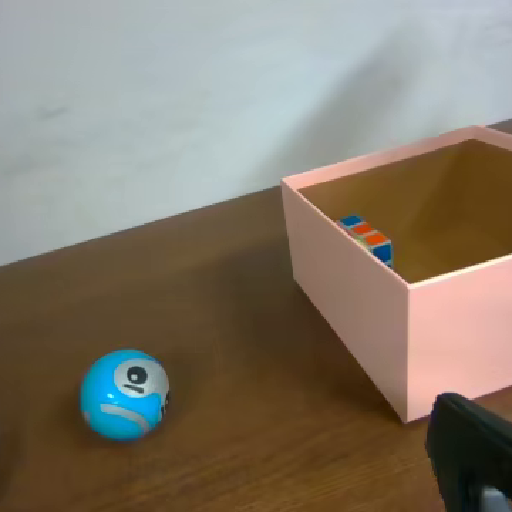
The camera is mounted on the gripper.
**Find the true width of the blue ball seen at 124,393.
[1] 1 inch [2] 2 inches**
[2] 2 inches

